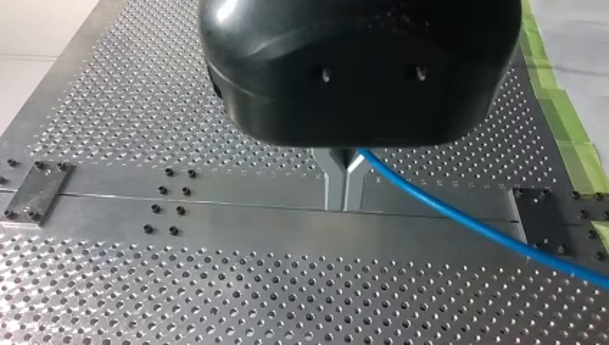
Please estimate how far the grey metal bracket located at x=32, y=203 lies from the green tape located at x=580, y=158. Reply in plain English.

That's roughly 719 mm.

